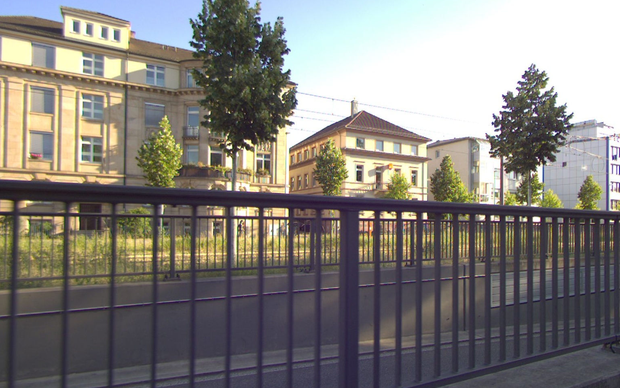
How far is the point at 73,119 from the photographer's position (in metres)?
36.8

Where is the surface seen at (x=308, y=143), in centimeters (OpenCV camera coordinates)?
(-5, -694, 5740)

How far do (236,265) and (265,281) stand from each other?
56 cm

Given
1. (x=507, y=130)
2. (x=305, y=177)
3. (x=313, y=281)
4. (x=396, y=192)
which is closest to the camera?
(x=313, y=281)

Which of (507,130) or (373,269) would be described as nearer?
(373,269)

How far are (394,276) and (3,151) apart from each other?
37.8 m

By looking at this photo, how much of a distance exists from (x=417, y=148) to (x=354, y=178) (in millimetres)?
10851

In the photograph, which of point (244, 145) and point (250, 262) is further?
point (244, 145)

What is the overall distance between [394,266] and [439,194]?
2212cm

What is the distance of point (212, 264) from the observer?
280 inches

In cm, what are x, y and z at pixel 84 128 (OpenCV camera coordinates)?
(-1968, -547, 3708)

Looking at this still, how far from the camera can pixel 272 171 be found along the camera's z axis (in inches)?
1741

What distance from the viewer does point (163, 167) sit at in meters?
21.0

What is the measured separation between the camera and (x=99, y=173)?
37296 mm

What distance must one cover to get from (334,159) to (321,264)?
55.7ft

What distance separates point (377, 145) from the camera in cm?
5656

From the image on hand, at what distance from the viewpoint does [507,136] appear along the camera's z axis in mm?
12268

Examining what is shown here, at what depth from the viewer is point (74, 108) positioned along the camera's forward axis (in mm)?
36864

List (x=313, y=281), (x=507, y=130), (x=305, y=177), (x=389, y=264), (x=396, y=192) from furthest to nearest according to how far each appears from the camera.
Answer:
(x=305, y=177) → (x=396, y=192) → (x=507, y=130) → (x=389, y=264) → (x=313, y=281)

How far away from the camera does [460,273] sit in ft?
29.3

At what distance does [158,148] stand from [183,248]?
604 cm

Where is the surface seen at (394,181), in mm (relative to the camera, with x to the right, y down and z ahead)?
(9519, -1367, 44371)

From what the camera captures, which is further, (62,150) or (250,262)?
(62,150)
